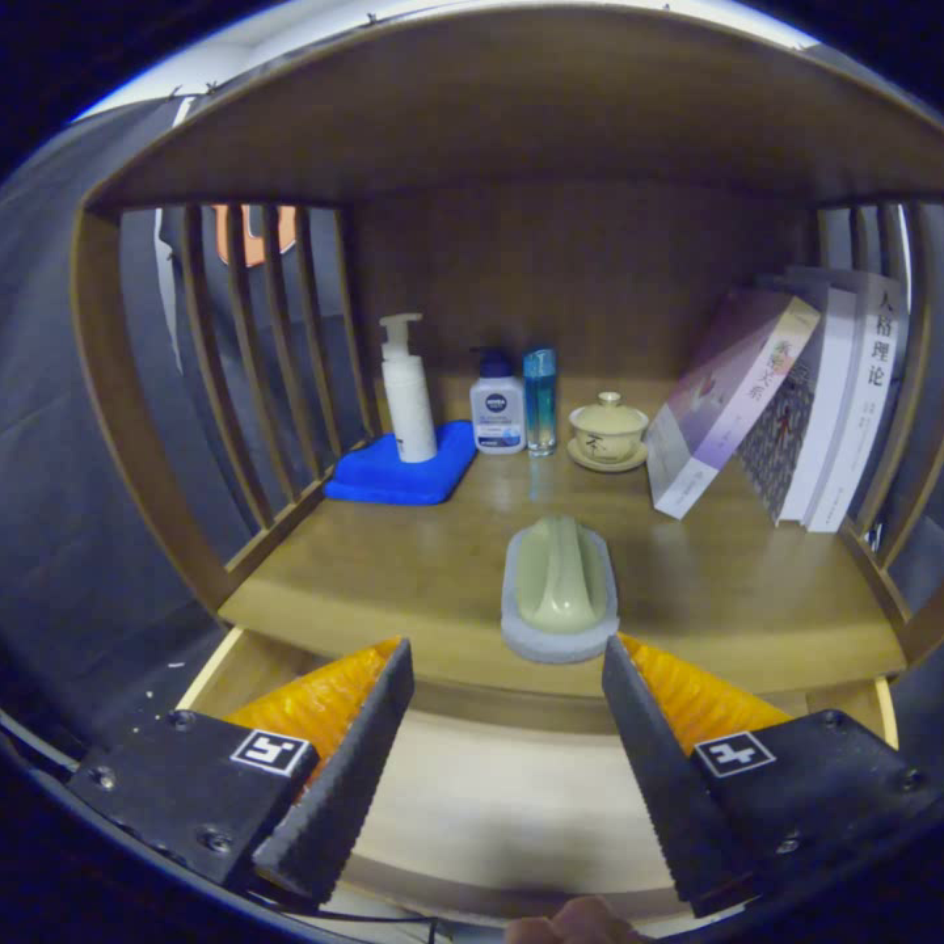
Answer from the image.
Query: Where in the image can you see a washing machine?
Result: I can't find the washing machine in this picture.
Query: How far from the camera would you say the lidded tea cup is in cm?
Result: about 40.5 cm
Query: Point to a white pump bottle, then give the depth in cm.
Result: x=407, y=392, 42.7 cm
